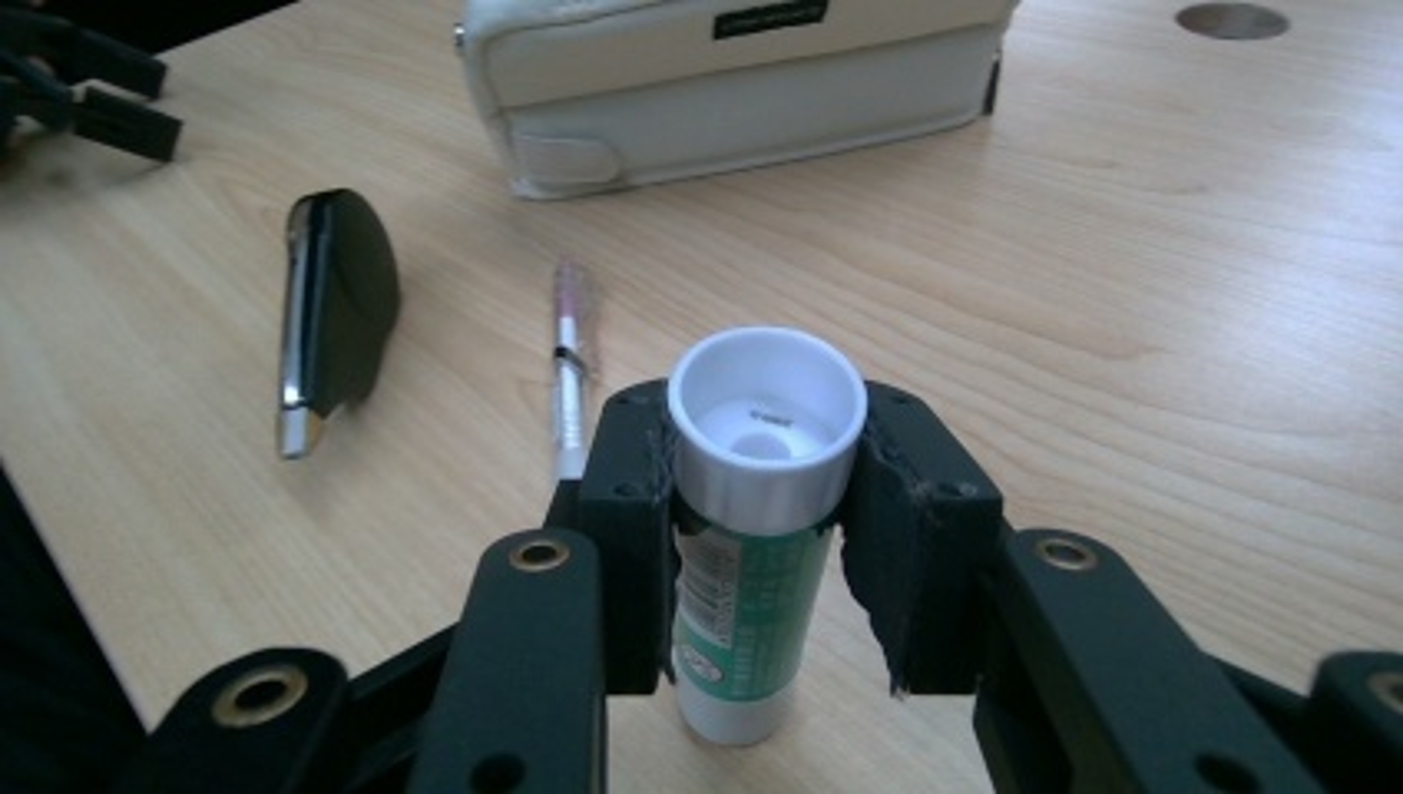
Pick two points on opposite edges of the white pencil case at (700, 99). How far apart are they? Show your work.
True span ≈ 21.5 cm
Endpoints: (474, 99), (991, 99)
Apparent span = 991 − 474 = 517 px
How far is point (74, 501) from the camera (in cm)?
21.9
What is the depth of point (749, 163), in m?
0.30
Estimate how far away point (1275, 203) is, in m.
0.26
